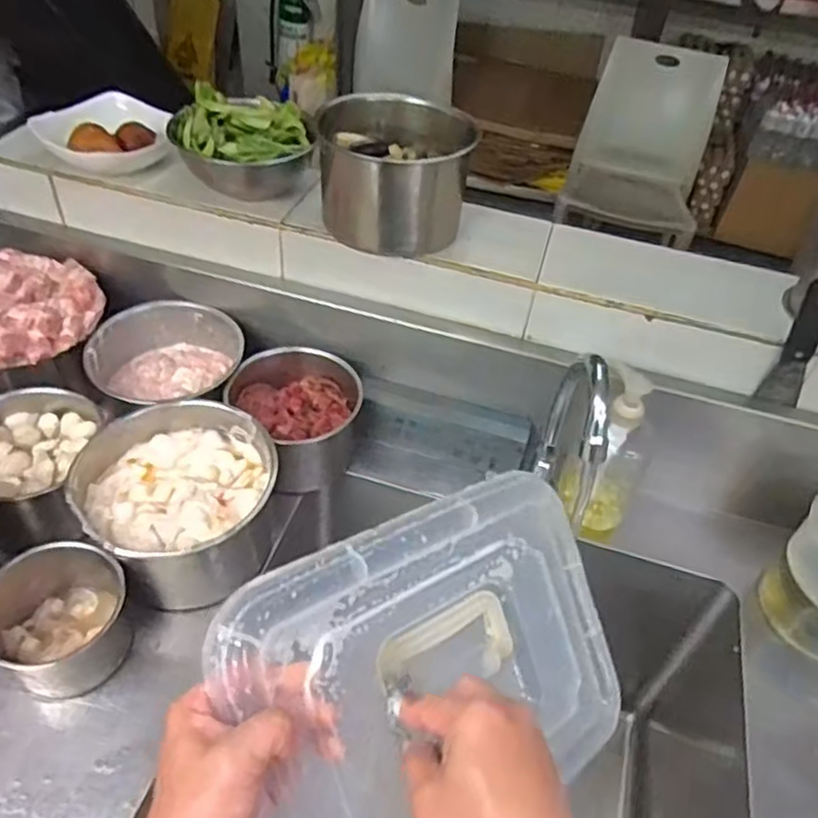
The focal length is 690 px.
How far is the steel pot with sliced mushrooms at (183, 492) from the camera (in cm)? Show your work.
Opposite edges: (64, 486), (275, 486)
Physical size: about 21.3 cm
Apparent size = 275 - 64 = 211 px
Depth = focal length * physical size / apparent size = 690 * 21.3 / 211 = 69.7 cm
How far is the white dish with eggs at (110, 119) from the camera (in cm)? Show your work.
Opposite edges: (53, 155), (172, 116)
Physical size: about 13.9 cm
Apparent size = sqrt((172 - 53)^2 + (155 - 116)^2) = 125 px
Depth = focal length * physical size / apparent size = 690 * 13.9 / 125 = 76.7 cm
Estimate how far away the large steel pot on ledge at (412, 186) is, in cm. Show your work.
Opposite edges: (315, 139), (479, 139)
Physical size: about 17.5 cm
Apparent size = 479 - 315 = 164 px
Depth = focal length * physical size / apparent size = 690 * 17.5 / 164 = 73.6 cm
